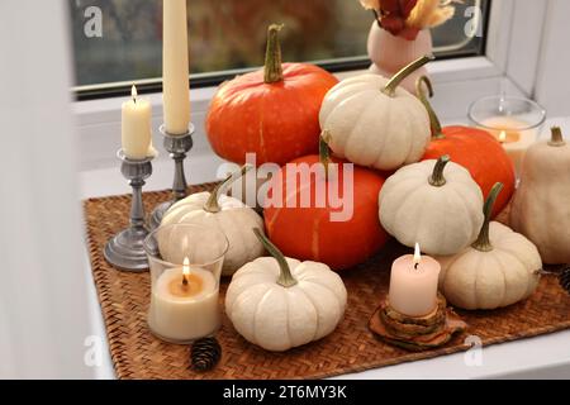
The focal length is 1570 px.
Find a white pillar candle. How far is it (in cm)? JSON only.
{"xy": [184, 304], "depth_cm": 162.3}
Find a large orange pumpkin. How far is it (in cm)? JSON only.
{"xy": [269, 110], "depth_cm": 175.1}
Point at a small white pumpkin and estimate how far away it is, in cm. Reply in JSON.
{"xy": [492, 267], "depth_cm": 166.6}
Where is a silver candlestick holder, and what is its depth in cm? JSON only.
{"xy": [137, 229], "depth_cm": 177.9}
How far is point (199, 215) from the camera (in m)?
1.699
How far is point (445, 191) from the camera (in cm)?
164.5
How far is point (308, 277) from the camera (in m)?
1.631
